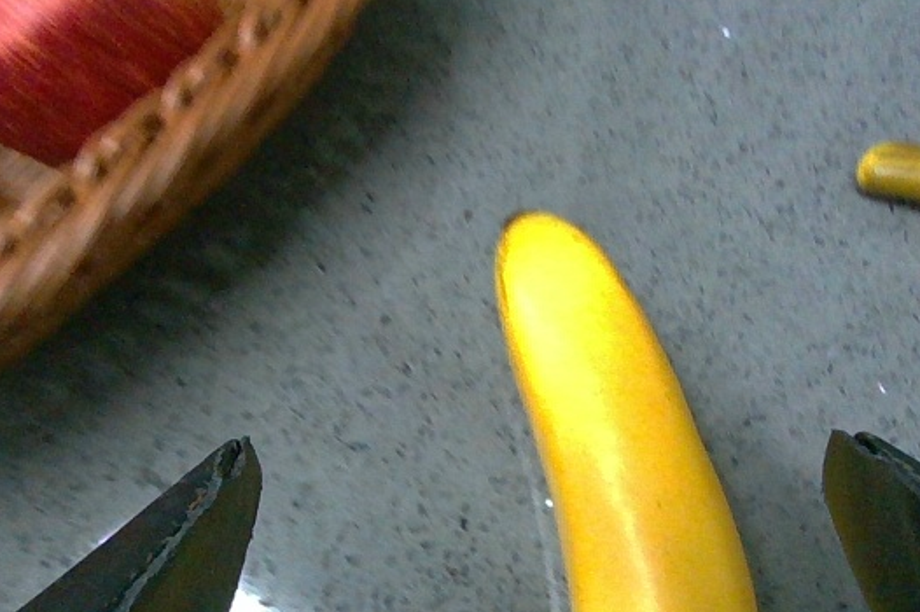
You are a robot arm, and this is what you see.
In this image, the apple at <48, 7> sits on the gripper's left.
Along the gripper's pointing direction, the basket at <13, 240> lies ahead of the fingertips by 2.0 in.
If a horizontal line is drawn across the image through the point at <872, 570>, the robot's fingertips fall above it.
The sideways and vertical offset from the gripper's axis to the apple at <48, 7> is 4.0 in to the left and 1.9 in up.
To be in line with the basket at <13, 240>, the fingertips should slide 3.9 in to the left.
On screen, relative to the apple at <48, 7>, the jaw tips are lower.
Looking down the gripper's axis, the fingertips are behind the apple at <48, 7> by 3.7 in.
